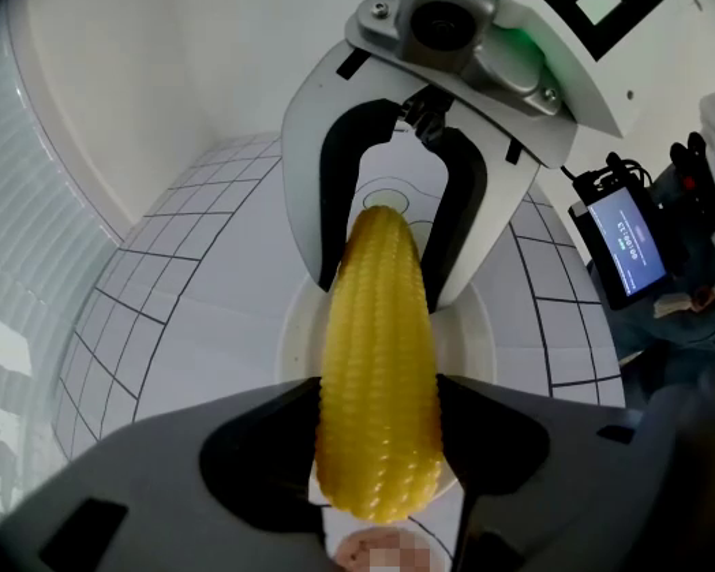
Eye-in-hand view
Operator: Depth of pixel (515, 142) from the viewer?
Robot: about 61 mm
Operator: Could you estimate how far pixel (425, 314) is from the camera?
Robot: about 88 mm
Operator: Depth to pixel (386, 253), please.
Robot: about 101 mm
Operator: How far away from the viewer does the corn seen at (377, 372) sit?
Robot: about 72 mm
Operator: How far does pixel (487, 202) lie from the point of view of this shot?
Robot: about 73 mm
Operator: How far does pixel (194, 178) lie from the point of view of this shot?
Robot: about 273 mm
